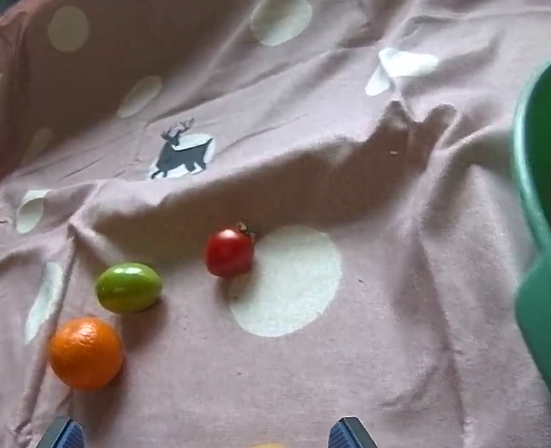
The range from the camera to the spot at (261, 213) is 0.264 meters.
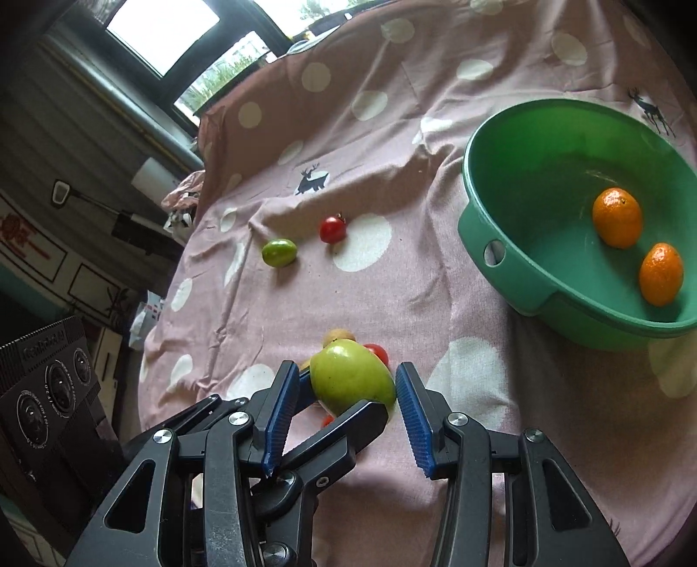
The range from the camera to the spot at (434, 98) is 0.317 meters.
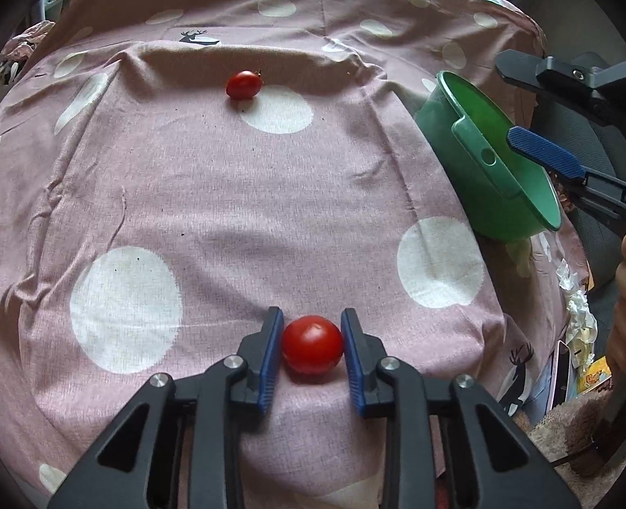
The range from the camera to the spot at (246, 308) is 0.124 meters.
